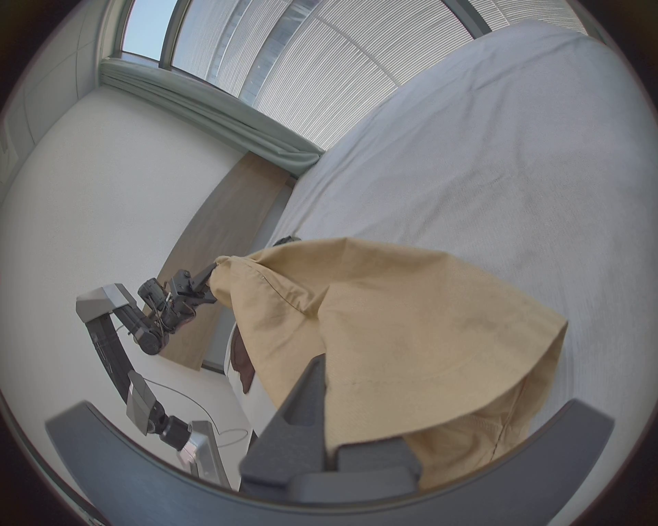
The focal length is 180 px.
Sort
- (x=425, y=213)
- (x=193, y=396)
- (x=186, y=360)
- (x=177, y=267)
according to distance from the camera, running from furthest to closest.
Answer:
1. (x=177, y=267)
2. (x=186, y=360)
3. (x=193, y=396)
4. (x=425, y=213)

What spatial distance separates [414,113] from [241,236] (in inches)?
41.26

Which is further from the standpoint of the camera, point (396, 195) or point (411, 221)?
point (396, 195)

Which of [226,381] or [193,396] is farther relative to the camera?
[226,381]

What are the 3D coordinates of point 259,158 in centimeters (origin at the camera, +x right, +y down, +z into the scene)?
(-54.6, -82.9, 122.3)

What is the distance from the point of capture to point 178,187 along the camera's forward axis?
2.898ft

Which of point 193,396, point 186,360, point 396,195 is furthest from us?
point 186,360

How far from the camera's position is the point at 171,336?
669 mm

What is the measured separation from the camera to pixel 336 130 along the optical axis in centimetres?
105.3

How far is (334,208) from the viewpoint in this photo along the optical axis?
1.621 feet

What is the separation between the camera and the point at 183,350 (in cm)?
68.3

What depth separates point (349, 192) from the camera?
1.532 feet

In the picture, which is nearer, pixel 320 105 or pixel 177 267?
pixel 177 267

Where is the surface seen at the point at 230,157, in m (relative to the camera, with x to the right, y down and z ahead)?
(-0.770, -0.835, 1.160)

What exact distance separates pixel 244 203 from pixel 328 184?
28.31 inches

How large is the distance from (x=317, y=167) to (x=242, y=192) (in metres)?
0.531

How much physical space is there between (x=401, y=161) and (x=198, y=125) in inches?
63.66

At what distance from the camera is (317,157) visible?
3.792ft

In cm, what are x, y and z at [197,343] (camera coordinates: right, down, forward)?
(-67.3, 41.1, 73.5)

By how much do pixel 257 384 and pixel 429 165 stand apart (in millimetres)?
615

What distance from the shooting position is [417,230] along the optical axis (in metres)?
0.227

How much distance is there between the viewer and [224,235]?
96.6cm

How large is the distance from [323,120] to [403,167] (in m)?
1.049
